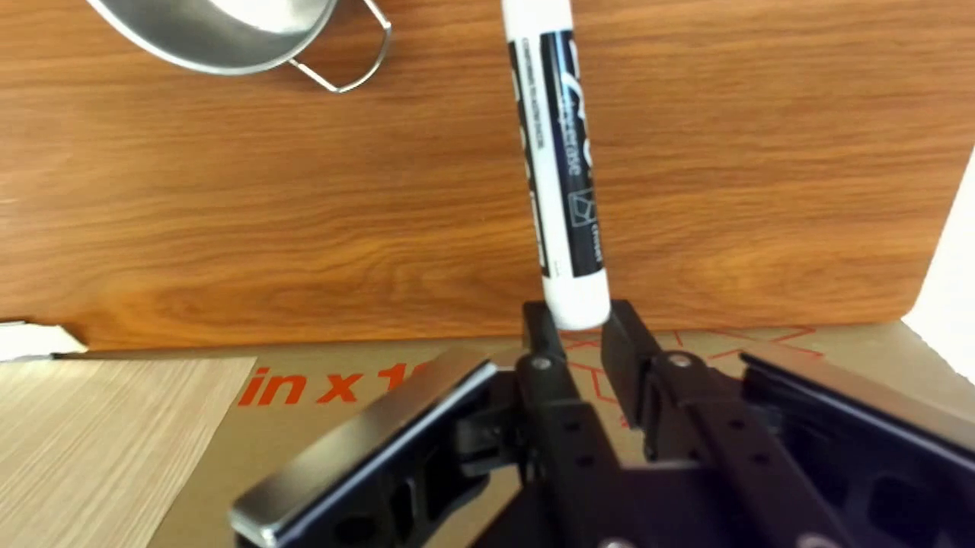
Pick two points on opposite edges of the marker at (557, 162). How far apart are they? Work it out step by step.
Actual size ~ 1.7 cm
Edge pixels: (526, 167), (590, 158)
Size in pixels = sqrt((590 - 526)**2 + (167 - 158)**2) = 65 px
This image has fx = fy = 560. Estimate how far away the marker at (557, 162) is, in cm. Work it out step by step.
Distance from the camera = focal length * actual size / size in pixels = 560 * 1.7 / 65 = 14.6 cm
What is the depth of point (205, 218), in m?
0.296
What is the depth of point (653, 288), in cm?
30.8
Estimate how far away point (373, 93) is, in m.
0.262
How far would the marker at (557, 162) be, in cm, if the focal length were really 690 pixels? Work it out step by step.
Distance from the camera = focal length * actual size / size in pixels = 690 * 1.7 / 65 = 18.0 cm
